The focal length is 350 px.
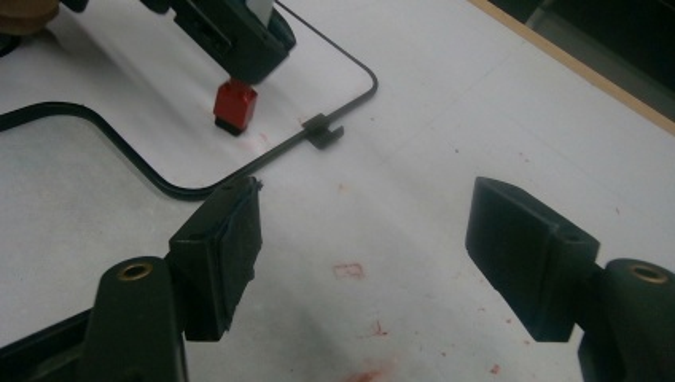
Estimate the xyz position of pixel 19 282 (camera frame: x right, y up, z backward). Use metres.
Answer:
(-0.109, -0.032, -0.118)

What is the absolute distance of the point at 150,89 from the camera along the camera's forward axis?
0.587ft

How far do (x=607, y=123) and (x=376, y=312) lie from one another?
0.993 feet

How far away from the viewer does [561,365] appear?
160 mm

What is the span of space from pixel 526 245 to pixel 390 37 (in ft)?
0.827

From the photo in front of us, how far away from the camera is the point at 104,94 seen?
0.169m

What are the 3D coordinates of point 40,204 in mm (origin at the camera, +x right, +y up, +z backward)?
(-116, -5, -134)

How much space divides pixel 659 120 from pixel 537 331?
452mm

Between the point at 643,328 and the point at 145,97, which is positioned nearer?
the point at 643,328

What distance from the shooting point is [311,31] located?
255 mm

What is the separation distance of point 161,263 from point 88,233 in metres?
0.090

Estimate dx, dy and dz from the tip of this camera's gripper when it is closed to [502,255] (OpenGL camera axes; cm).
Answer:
(3.2, -1.0, 2.6)

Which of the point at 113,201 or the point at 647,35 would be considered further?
the point at 647,35

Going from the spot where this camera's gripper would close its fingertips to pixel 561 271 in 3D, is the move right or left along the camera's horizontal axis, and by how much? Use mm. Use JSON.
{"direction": "right", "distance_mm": 37}

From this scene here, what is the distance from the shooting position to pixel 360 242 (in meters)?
0.167

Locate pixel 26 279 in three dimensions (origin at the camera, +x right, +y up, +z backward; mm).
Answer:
(-108, -31, -119)

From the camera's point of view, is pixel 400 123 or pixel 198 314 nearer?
pixel 198 314

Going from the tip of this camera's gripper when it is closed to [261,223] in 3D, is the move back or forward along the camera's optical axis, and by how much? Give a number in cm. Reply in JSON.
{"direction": "forward", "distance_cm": 4.5}

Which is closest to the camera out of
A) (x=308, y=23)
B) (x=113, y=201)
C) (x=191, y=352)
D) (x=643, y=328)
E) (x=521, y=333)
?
(x=643, y=328)

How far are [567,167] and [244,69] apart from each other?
0.240 meters

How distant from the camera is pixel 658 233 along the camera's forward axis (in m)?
0.240

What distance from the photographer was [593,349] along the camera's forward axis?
0.063 m

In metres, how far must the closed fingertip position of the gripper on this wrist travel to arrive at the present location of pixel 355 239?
0.057

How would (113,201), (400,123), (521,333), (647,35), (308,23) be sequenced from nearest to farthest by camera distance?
(113,201) < (521,333) < (400,123) < (308,23) < (647,35)

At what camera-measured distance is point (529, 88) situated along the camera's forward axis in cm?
30.8

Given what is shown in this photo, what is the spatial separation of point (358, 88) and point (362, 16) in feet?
0.331

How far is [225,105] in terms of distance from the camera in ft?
0.534
